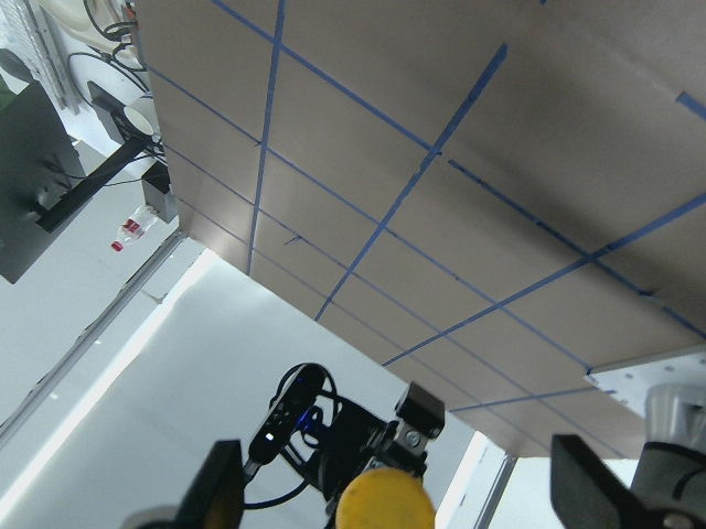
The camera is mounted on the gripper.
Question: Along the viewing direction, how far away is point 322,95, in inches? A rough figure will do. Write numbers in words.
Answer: twenty-seven inches

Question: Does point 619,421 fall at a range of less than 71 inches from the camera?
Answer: yes

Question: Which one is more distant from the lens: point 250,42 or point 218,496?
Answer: point 250,42

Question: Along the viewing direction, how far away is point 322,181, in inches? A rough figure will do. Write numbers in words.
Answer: thirty-four inches

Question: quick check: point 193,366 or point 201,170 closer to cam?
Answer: point 201,170

